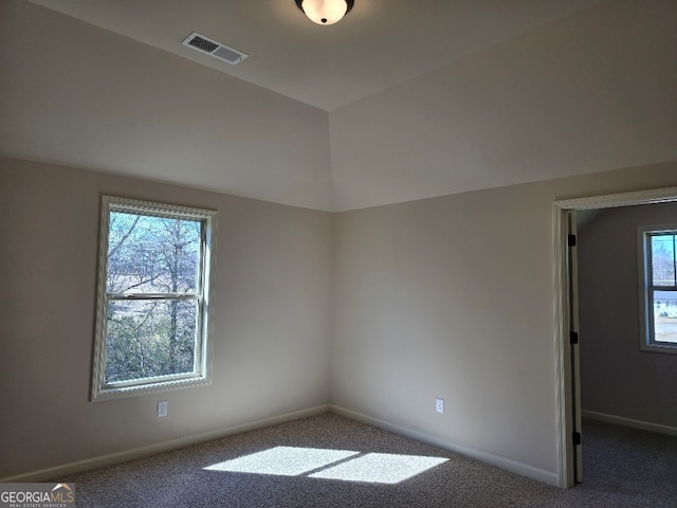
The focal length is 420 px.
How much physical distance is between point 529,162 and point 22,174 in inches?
143

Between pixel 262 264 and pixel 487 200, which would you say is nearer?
pixel 487 200

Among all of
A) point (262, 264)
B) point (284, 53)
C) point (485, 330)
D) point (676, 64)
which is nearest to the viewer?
point (676, 64)

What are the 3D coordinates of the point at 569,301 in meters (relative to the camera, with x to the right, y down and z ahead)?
(1.72, 0.35, 3.15)

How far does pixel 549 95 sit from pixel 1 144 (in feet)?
11.8

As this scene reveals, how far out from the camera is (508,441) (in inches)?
130

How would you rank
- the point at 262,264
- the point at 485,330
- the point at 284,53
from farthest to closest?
1. the point at 262,264
2. the point at 485,330
3. the point at 284,53

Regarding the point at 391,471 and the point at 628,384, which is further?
the point at 628,384

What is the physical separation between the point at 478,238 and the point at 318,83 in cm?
182

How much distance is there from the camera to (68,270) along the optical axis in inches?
122

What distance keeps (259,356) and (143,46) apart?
9.29ft

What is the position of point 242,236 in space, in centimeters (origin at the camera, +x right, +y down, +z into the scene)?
(-94, -17, 413)

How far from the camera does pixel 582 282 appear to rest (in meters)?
4.87

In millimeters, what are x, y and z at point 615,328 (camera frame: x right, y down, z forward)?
(2999, 809, 4586)

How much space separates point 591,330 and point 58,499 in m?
5.13

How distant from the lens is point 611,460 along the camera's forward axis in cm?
347

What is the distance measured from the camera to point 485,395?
137 inches

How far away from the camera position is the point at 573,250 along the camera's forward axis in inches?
126

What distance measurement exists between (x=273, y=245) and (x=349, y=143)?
1291 millimetres

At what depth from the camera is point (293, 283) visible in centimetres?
456

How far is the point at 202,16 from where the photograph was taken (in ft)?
7.76

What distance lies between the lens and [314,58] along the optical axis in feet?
9.26
